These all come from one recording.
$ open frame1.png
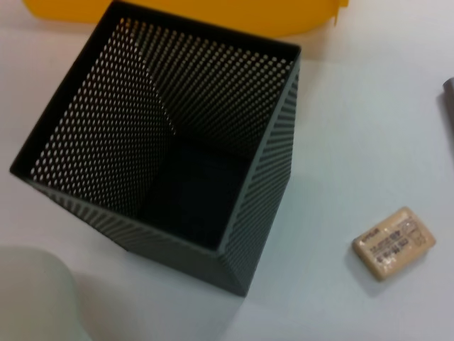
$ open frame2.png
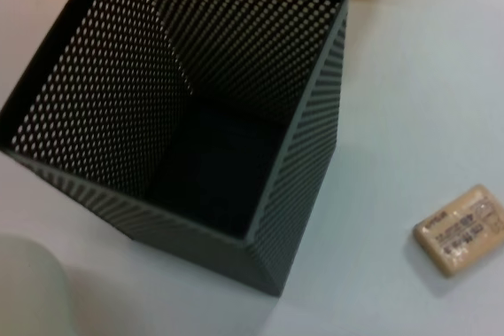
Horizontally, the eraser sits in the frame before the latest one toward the right.
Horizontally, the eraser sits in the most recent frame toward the right.
